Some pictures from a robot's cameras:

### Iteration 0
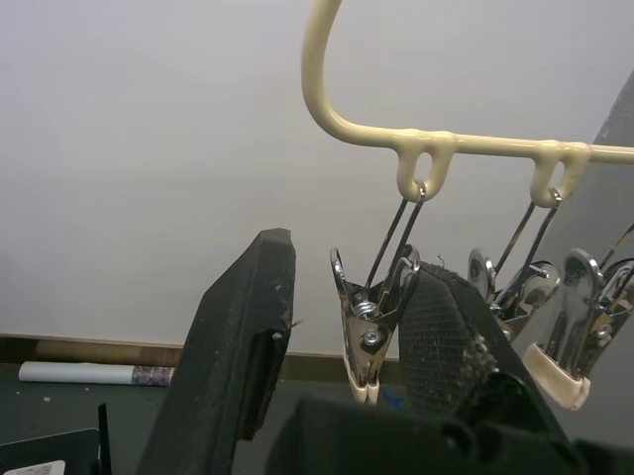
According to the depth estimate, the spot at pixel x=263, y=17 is 0.473m from the camera.
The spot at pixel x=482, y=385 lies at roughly 0.061m from the camera.
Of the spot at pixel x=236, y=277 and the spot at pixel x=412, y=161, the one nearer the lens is the spot at pixel x=236, y=277.

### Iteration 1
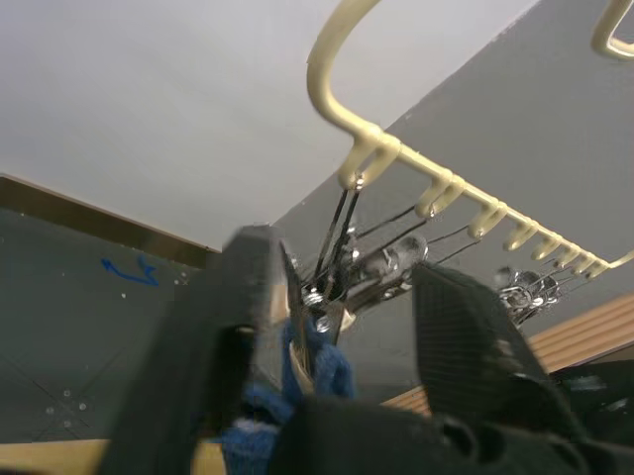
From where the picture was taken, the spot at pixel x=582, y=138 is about 0.740m away.

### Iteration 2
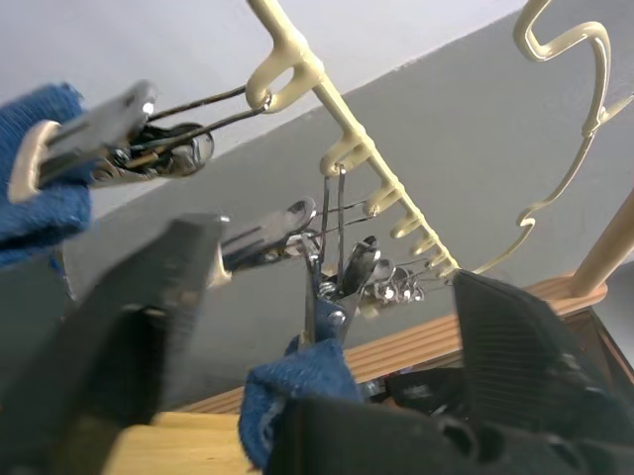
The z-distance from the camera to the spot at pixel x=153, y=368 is 0.066m.
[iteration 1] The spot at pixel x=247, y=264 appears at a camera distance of 0.076m.
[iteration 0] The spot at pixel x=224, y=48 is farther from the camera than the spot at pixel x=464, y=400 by 0.425m.
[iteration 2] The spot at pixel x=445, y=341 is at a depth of 0.460m.
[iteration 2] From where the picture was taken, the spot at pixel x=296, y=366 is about 0.078m away.
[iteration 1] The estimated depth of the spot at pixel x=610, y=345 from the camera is 0.415m.
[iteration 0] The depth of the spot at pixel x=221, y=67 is 0.500m.
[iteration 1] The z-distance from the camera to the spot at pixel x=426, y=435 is 0.044m.
